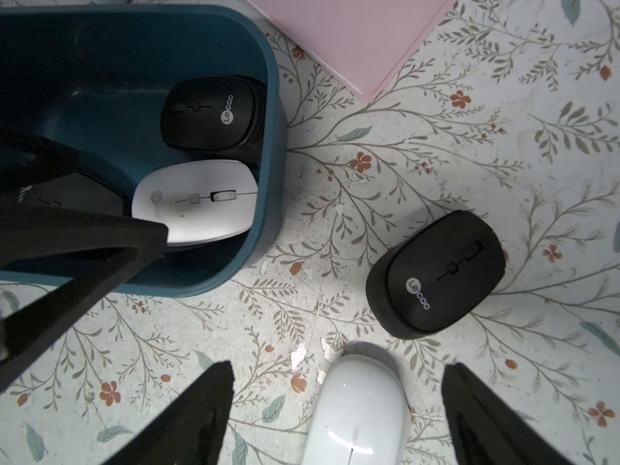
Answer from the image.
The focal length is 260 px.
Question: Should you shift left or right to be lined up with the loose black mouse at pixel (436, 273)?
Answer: Right.

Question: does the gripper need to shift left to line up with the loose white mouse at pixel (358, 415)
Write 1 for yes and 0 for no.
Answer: 0

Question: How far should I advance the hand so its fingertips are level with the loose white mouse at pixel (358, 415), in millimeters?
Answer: 36 millimeters.

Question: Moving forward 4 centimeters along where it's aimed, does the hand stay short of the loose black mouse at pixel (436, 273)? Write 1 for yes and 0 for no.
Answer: 1

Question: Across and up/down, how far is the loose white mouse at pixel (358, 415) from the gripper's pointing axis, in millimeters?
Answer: Right 11 millimeters; down 86 millimeters.

